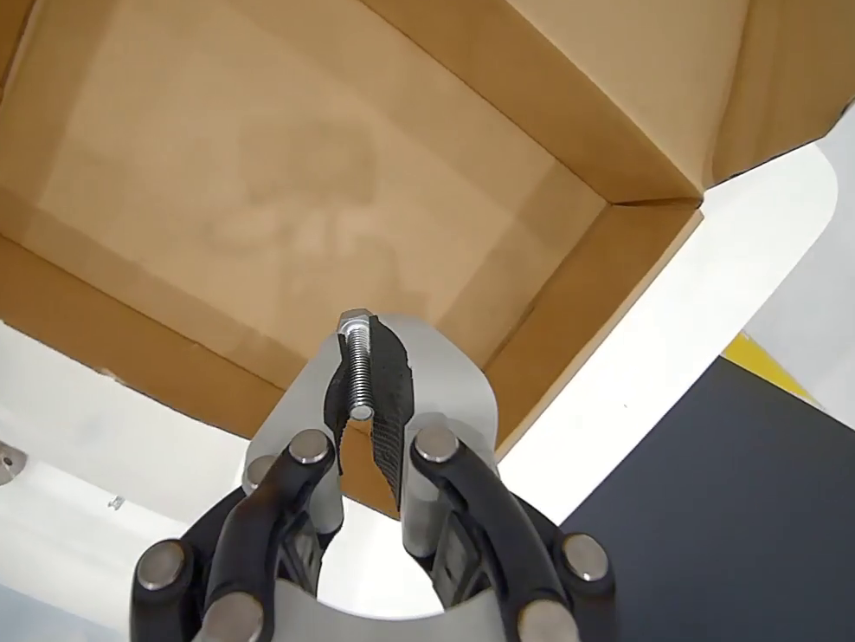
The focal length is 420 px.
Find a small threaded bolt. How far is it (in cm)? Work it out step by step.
Pixel: (352, 322)
Opposite edges: (353, 310), (358, 420)
Apparent size = sqrt((358 - 353)**2 + (420 - 310)**2) = 110 px
Actual size ~ 3.3 cm
Depth = focal length * actual size / apparent size = 420 * 3.3 / 110 = 12.6 cm
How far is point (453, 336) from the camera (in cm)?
25.7
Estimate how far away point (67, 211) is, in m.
0.222
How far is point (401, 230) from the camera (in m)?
0.234
